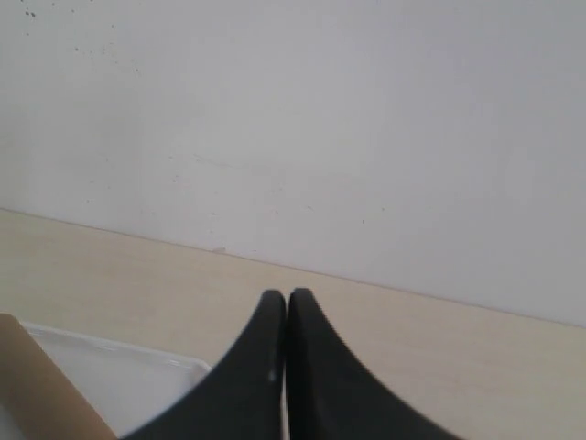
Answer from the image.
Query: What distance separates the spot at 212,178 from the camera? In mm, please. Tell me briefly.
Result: I'd estimate 660 millimeters.
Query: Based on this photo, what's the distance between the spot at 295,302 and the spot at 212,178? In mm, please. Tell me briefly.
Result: It comes to 567 millimeters.
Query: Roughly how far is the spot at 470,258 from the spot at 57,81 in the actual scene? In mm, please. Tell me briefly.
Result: About 632 millimeters, straight-line.
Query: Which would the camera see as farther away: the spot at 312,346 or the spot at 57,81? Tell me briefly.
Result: The spot at 57,81 is deeper.
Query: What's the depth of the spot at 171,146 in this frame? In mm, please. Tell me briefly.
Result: Its depth is about 653 millimeters.
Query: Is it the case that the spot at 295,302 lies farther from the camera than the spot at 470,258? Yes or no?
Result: no
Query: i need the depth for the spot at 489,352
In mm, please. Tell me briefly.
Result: Its depth is about 562 millimeters.
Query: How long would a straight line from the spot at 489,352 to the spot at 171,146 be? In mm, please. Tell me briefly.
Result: roughly 503 millimeters
